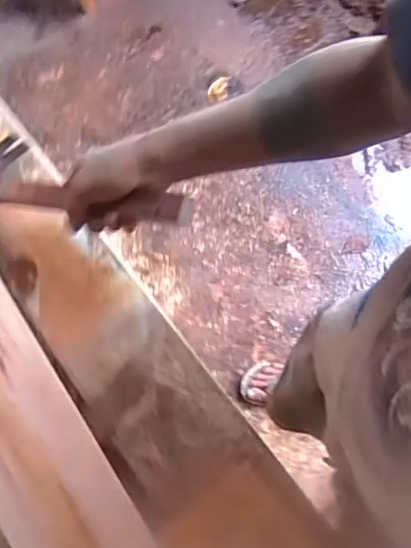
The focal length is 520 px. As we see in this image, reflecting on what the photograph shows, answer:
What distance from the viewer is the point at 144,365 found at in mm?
538

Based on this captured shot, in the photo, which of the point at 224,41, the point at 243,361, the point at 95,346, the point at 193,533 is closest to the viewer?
the point at 193,533

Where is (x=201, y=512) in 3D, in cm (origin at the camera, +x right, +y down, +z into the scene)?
(-0.3, 21.5, 46.3)

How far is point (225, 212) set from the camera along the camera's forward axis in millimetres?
1500

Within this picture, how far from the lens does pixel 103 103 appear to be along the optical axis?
1.619 m

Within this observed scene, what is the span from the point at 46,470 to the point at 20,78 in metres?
1.397

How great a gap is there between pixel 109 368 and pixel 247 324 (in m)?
0.897

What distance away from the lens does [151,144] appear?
46.9 centimetres

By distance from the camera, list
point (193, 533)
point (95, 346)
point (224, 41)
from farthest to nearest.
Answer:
point (224, 41) > point (95, 346) > point (193, 533)

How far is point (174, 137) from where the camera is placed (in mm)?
466

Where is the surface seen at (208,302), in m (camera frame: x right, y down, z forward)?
(0.007, 0.077, 1.411)

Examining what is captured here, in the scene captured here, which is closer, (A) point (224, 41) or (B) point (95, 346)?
(B) point (95, 346)

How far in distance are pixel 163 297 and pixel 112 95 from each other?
0.684m

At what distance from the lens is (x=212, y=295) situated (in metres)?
1.419

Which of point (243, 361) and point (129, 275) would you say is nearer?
point (129, 275)

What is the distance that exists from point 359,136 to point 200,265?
101.9cm

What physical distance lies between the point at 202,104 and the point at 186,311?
66.5 cm

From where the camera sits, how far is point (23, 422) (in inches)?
17.79

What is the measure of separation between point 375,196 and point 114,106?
0.843 m

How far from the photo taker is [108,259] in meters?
0.582

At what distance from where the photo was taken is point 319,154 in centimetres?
46.9

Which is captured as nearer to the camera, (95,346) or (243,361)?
(95,346)

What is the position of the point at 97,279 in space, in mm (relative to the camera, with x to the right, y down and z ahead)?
(-121, 6, 574)
